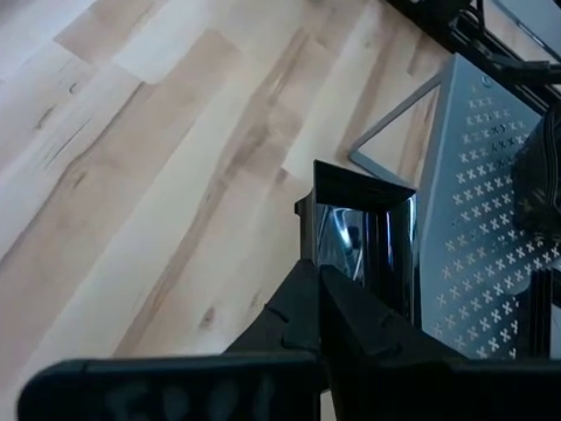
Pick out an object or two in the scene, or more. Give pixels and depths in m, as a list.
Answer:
- square plate (360, 228): 0.135 m

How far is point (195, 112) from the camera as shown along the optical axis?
346 mm

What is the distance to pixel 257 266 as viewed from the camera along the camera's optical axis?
0.324m

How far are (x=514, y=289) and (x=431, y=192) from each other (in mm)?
77

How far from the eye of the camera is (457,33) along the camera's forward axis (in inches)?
20.52

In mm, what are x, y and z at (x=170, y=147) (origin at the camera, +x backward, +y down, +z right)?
(-325, -53, -94)

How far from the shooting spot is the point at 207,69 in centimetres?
36.5

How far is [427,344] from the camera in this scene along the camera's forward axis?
0.204ft

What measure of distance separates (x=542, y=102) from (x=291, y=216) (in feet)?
1.603

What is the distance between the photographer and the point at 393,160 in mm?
427

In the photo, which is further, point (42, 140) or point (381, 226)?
point (42, 140)

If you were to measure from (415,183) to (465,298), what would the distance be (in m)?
0.253

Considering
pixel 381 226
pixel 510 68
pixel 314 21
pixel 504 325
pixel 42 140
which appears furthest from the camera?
pixel 510 68

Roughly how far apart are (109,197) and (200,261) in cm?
8.6

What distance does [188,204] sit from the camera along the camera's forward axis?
317 mm

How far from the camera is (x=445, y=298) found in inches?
7.65

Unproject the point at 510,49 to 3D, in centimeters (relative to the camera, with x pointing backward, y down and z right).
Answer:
(-56.6, -24.5, 34.9)

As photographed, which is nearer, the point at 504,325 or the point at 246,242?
the point at 504,325
